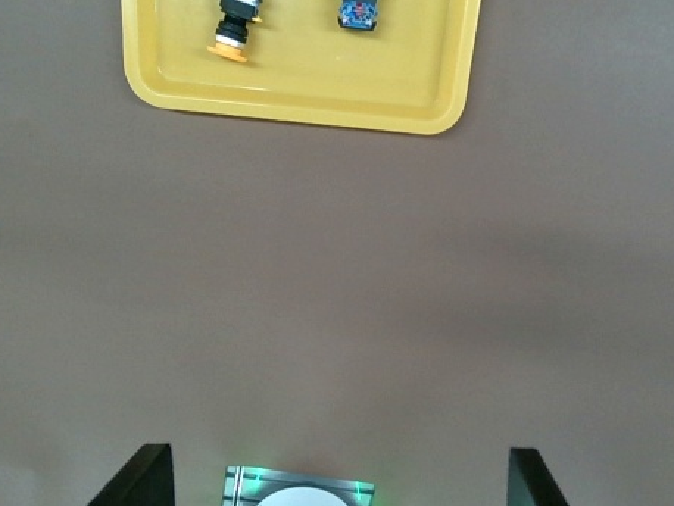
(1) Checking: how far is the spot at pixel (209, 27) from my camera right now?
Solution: 57 centimeters
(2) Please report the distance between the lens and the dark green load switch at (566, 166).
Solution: No dark green load switch in view, so I can't say.
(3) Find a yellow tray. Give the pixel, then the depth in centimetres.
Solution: (293, 81), 59 centimeters
